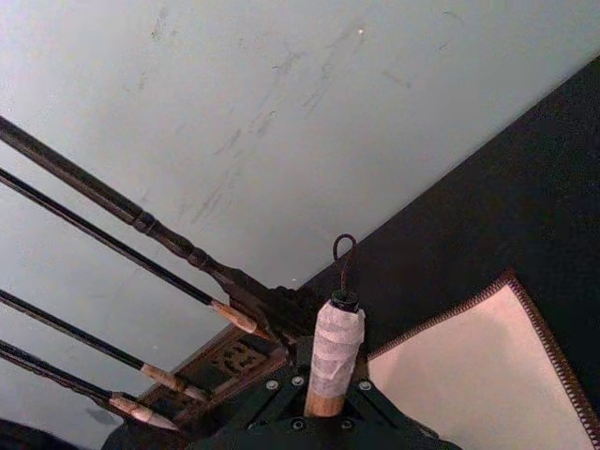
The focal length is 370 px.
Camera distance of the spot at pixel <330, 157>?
Somewhere near 37.0 cm.

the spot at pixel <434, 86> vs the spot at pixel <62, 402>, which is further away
My answer is the spot at pixel <62, 402>.

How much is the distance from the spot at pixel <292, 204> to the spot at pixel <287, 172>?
Close to 4.1 cm.

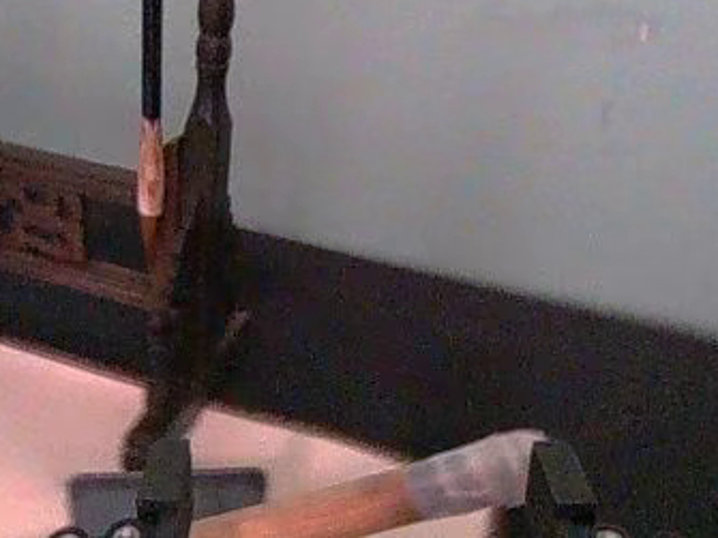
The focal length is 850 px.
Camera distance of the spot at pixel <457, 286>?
Somewhere near 47.8 cm.

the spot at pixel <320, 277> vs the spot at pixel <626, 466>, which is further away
My answer is the spot at pixel <320, 277>.

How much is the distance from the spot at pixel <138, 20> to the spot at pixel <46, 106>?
Close to 9.2 cm.

